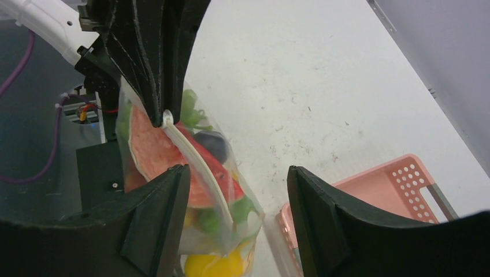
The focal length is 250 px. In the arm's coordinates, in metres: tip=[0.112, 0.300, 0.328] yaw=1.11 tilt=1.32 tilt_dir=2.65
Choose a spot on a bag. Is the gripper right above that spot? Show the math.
Bag: pixel (210, 212)
Going straight down, the gripper lands at: (228, 195)
Gap right in the image ≈ -0.014 m
Gap up in the image ≈ -0.014 m
Image right, in the arm's axes = (cos(yaw), sin(yaw)) = (cos(1.11), sin(1.11)) = (0.445, 0.896)
Image up, in the arm's axes = (-sin(yaw), cos(yaw)) = (-0.896, 0.445)
Move = gap right × image right + gap up × image up = -0.014 × (0.445, 0.896) + (-0.014) × (-0.896, 0.445) = (0.006, -0.019) m
New position = tip + move = (0.112, 0.300) + (0.006, -0.019) = (0.118, 0.281) m
Length of the move = √(0.006² + (-0.019)²) = 0.01992 m
Lined up (within 0.02 m)? 0.01992 < 0.02, so yes
